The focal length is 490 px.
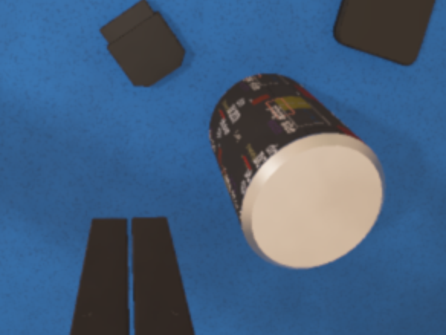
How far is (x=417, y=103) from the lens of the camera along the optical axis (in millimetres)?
341

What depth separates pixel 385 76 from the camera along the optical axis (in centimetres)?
32.7

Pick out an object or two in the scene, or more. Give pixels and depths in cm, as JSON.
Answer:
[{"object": "plug", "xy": [142, 44], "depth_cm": 27.7}, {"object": "can", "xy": [294, 171], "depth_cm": 21.6}]

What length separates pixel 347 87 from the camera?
325 mm

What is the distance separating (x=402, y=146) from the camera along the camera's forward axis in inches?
13.95

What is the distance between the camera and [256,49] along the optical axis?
0.990ft

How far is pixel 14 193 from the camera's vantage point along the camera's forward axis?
316mm

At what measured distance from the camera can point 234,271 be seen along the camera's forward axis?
14.81 inches
